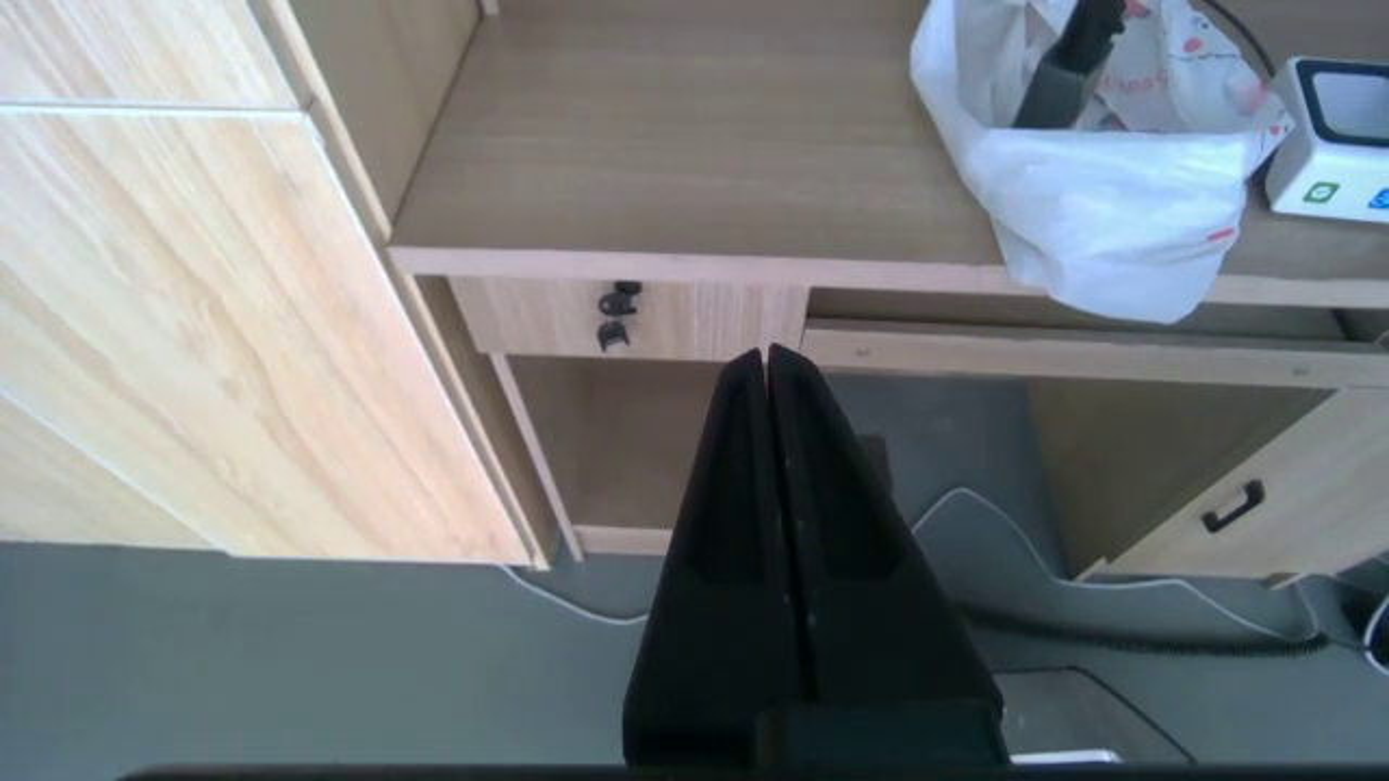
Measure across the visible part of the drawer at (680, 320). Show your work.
Real span ≈ 29.5 cm
Edges: (464, 315), (800, 324)
Apparent span = √((800 − 464)² + (324 − 315)²) = 336 px
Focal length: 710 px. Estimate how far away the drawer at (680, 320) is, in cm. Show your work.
Depth = focal length × real span / apparent span = 710 × 29.5 / 336 = 62.3 cm
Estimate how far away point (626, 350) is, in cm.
64.8
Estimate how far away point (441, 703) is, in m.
1.034
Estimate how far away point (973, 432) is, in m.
1.288
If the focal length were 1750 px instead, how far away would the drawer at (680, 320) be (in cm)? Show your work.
Depth = focal length × real span / apparent span = 1750 × 29.5 / 336 = 153.6 cm
